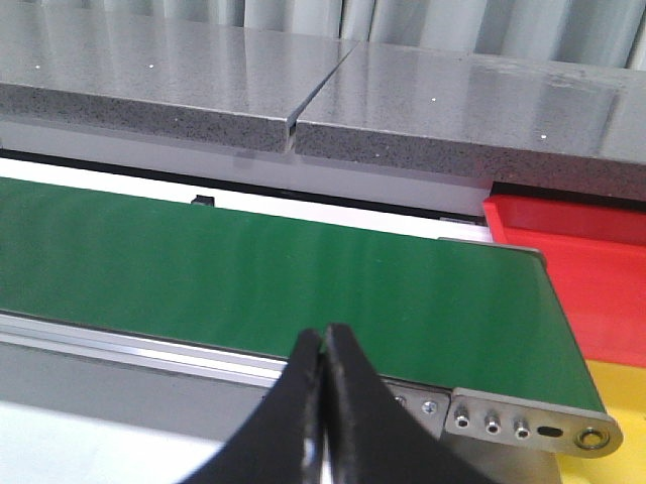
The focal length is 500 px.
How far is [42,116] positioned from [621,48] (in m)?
1.090

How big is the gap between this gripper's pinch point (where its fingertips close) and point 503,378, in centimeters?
17.1

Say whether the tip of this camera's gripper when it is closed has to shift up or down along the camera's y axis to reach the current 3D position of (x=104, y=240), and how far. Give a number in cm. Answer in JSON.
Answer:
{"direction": "up", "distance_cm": 2.5}

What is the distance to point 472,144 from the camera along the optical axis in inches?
19.67

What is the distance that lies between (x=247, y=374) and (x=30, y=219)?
0.684 feet

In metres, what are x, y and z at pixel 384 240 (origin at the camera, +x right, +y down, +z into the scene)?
(0.047, 0.007, 0.367)

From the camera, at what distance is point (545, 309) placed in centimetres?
31.1

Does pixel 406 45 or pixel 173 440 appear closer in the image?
pixel 173 440

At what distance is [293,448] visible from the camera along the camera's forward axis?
68 mm

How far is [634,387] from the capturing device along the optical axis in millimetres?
328

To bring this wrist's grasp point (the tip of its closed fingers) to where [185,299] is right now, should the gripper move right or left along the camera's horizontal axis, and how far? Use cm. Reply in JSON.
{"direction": "left", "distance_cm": 8.1}

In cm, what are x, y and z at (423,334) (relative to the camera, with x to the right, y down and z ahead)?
(5.8, 5.8, 28.0)

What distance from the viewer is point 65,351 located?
0.897 ft

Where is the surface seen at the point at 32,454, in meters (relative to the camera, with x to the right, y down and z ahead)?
(-0.159, 0.124, 0.276)

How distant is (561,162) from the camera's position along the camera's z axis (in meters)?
0.492

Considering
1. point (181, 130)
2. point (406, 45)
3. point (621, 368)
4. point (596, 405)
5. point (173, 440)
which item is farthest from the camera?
point (406, 45)

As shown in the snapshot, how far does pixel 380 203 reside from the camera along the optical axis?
1.870 ft

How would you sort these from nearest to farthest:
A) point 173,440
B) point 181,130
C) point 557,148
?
point 173,440
point 557,148
point 181,130

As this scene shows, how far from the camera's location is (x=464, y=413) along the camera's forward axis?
245 mm

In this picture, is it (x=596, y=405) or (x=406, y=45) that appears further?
(x=406, y=45)

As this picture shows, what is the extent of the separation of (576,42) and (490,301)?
1021 millimetres

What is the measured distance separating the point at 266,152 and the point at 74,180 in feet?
0.747

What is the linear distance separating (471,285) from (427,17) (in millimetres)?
954

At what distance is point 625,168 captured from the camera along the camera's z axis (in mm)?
484

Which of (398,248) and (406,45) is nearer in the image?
(398,248)

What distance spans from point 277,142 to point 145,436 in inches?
12.88

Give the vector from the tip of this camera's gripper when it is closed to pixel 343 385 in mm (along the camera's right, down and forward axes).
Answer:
(1, -5, -31)
